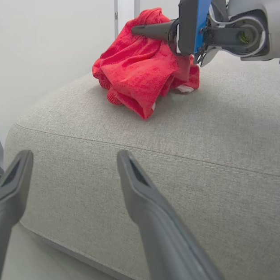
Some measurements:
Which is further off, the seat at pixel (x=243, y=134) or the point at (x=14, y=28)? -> point at (x=14, y=28)
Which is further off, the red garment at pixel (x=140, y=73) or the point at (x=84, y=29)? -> point at (x=84, y=29)
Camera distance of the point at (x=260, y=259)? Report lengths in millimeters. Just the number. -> 259
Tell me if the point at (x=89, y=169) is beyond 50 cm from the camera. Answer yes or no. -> No
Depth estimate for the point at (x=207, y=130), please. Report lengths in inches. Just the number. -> 11
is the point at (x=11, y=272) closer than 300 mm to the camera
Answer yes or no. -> No
